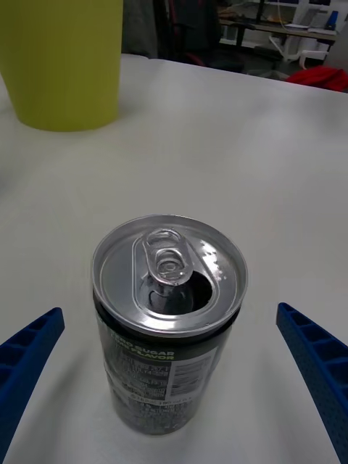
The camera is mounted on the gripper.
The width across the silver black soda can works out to 43 millimeters.
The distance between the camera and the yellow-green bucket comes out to 344 millimeters.
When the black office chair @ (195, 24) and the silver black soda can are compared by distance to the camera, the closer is the silver black soda can.
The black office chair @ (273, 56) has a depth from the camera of 3751 millimeters.
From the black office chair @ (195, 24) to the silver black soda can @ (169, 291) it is 2840 millimeters.
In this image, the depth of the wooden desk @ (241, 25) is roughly 2821 millimeters.
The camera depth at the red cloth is 2050 millimeters.
